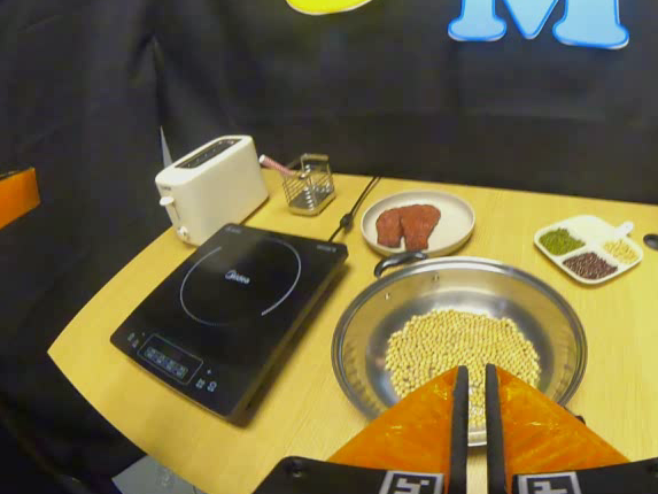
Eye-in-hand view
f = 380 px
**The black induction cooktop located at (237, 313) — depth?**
Approx. 47.3 cm

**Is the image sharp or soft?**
Somewhat soft and grainy

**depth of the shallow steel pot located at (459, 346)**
Approx. 41.5 cm

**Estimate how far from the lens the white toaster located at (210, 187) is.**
Approx. 68.3 cm

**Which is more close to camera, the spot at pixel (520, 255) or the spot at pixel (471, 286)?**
The spot at pixel (471, 286)

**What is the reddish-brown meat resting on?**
The meat is on a round, pale plate.

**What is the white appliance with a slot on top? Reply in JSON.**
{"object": "toaster"}

